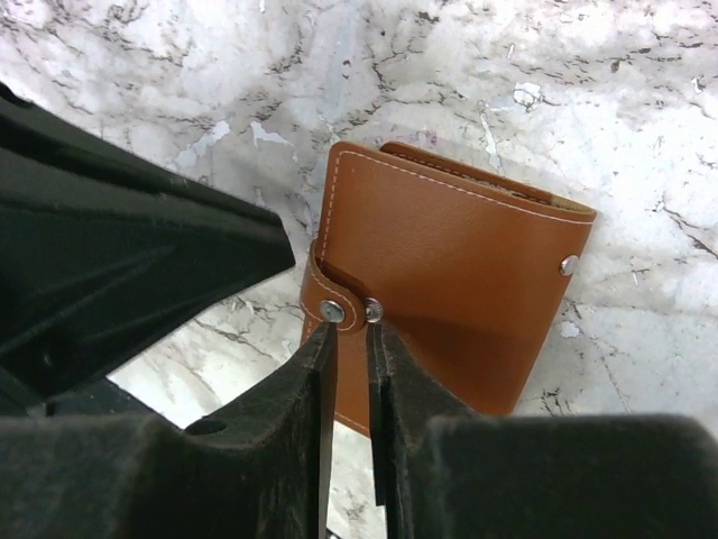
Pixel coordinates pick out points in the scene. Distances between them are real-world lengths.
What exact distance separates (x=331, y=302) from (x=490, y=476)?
135 millimetres

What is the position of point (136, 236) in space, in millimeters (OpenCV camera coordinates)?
(-57, -8, 125)

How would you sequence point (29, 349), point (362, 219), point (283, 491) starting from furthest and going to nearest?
1. point (362, 219)
2. point (29, 349)
3. point (283, 491)

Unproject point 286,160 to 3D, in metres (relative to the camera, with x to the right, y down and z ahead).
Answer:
(-0.027, -0.042, 0.187)

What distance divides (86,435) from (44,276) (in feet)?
0.353

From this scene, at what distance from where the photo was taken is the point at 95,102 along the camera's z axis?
0.754 feet

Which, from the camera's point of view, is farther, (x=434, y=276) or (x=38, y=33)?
(x=38, y=33)

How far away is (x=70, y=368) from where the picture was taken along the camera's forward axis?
13.6cm

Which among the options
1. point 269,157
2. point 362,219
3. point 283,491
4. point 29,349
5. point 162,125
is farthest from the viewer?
point 162,125

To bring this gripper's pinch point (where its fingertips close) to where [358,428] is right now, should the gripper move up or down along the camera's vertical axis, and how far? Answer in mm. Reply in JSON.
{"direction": "down", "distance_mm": 40}

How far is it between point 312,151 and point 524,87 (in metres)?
0.078

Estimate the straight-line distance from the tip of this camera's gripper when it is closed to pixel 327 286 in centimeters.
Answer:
2.3

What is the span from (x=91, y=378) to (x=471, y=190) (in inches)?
4.66

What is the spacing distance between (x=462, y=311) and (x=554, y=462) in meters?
0.121

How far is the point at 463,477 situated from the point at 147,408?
0.294m

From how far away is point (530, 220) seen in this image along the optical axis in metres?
0.132

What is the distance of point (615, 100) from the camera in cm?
12.9

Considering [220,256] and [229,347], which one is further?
[229,347]

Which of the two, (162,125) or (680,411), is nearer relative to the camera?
(680,411)

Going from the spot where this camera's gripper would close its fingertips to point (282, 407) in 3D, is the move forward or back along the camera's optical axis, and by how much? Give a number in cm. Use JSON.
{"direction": "back", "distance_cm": 6.7}

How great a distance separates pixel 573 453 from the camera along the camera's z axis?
31 millimetres

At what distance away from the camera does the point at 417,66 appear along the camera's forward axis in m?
0.153

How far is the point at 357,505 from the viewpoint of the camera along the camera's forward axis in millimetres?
224

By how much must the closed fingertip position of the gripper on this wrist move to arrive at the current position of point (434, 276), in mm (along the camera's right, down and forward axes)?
(25, -17, 1)

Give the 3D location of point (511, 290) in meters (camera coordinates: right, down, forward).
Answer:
(0.045, 0.006, 0.142)

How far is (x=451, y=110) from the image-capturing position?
0.152m

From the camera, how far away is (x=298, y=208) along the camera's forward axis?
19.1 centimetres
